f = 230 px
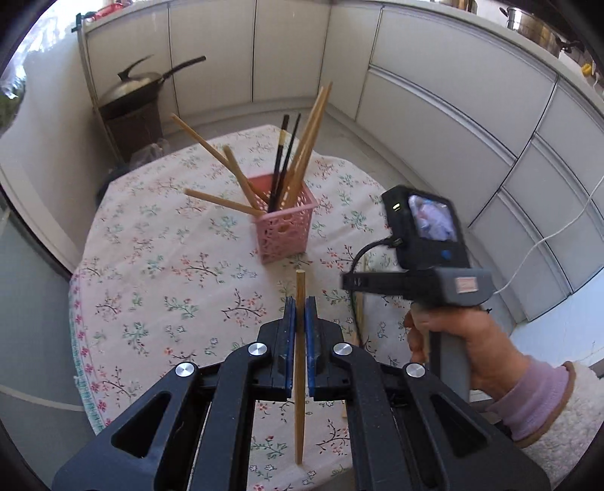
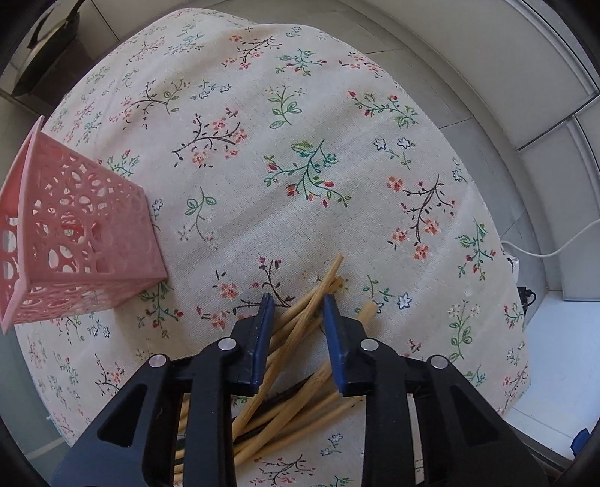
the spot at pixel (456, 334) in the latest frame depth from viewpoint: 12.2 centimeters
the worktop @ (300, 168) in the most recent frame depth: 13.5 centimeters
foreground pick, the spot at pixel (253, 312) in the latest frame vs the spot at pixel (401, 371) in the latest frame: the spot at pixel (401, 371) in the latest frame
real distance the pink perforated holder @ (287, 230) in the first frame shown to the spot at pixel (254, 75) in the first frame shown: 111.4 centimeters
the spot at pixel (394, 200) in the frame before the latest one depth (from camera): 19.1 centimeters
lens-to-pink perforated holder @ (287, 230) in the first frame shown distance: 27.7 centimeters
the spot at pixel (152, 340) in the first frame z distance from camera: 23.7 centimeters
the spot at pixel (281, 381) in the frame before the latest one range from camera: 6.7 centimeters
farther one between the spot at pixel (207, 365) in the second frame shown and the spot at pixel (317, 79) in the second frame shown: the spot at pixel (317, 79) in the second frame shown
